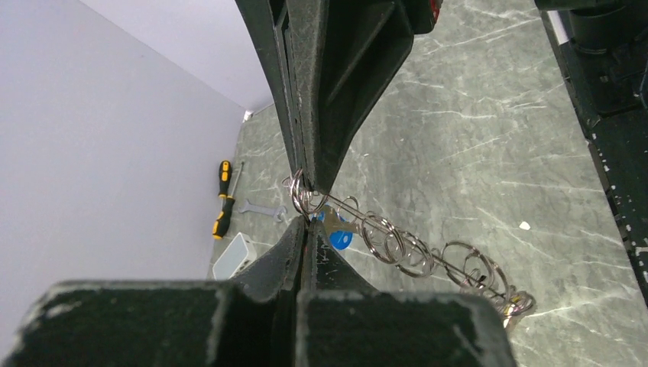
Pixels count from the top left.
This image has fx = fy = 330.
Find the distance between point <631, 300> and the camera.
I'd estimate 27.4 centimeters.
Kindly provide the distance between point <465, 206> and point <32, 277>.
Close to 66.0 centimeters.
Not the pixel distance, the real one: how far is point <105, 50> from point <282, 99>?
About 76.8 centimeters.
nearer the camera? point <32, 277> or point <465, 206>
It looks like point <465, 206> is nearer.
